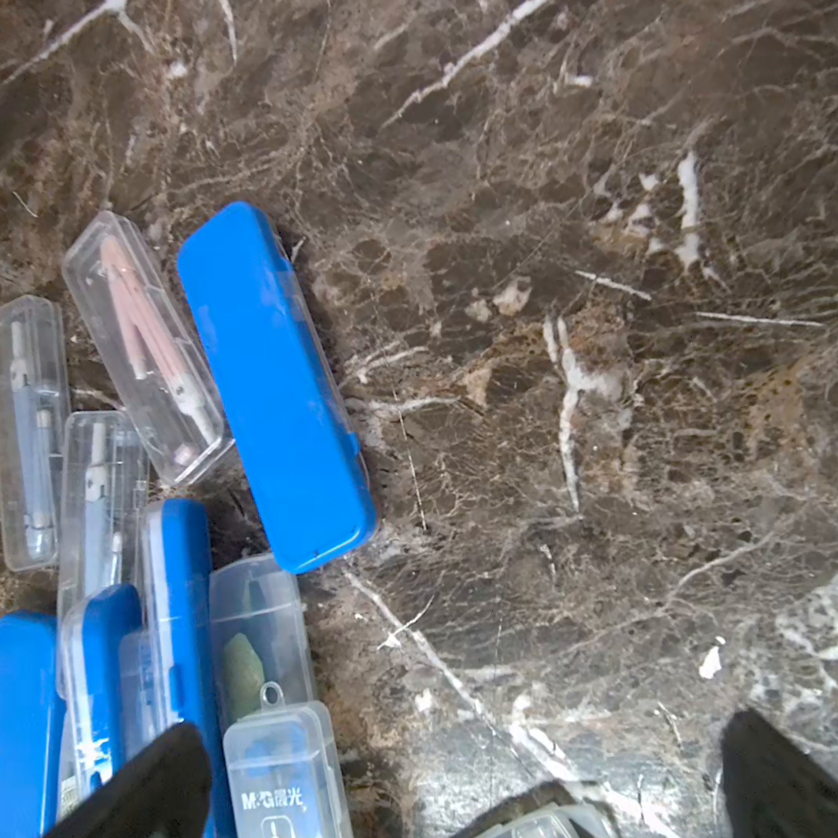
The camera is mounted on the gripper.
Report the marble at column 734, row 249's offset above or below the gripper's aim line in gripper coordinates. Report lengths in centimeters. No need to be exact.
The up/down move of the end effector in its own frame that lines it up with the marble at column 734, row 249 is 6 centimeters up.
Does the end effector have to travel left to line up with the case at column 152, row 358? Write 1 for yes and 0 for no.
1
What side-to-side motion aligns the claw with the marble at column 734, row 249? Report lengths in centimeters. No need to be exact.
The side offset from the fingertips to the marble at column 734, row 249 works out to 10 centimeters right.
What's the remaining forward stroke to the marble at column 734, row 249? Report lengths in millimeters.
Along where the gripper points, the separation between its tips and the marble at column 734, row 249 is 135 millimeters.
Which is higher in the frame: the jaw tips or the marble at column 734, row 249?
The marble at column 734, row 249 is higher in the frame.
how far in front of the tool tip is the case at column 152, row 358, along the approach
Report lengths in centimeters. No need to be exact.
Looking down the gripper's axis, the fingertips are behind the case at column 152, row 358 by 19 centimeters.
